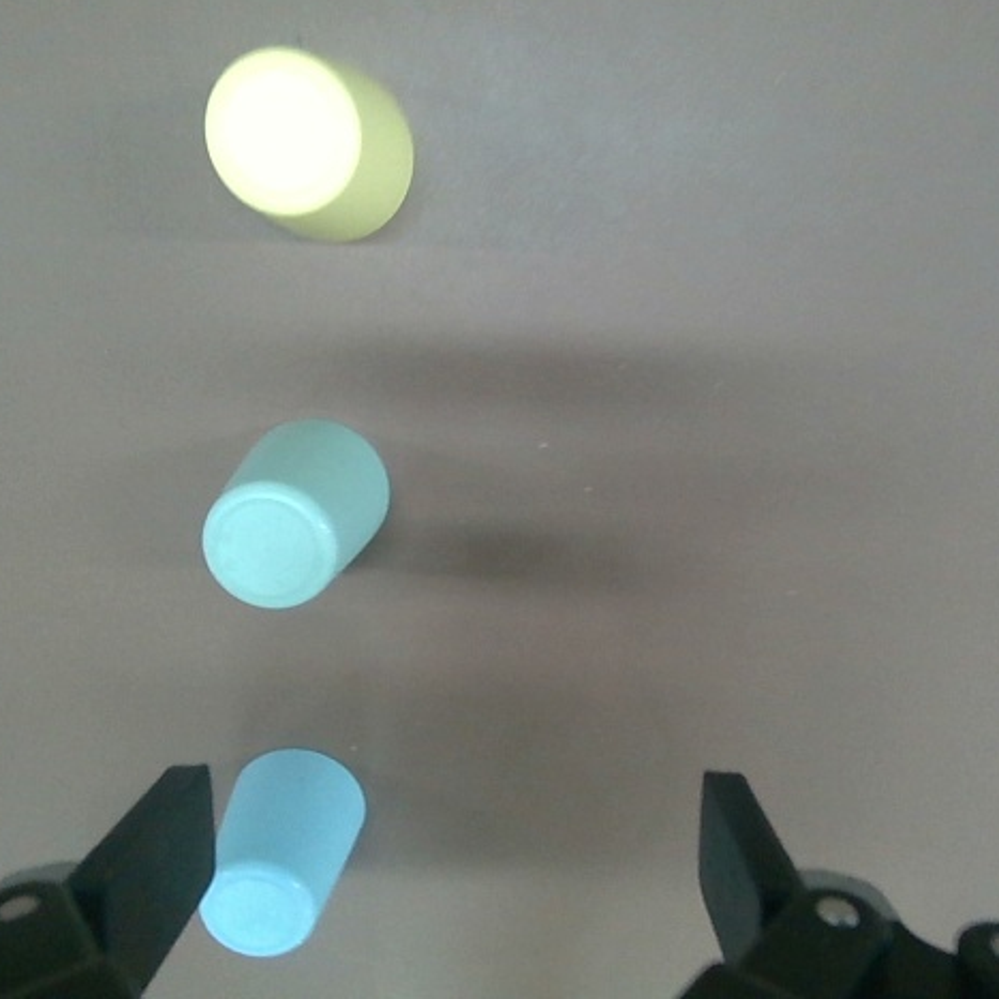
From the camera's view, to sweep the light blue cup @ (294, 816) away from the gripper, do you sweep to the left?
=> yes
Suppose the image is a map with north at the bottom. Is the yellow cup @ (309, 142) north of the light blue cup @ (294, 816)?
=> no
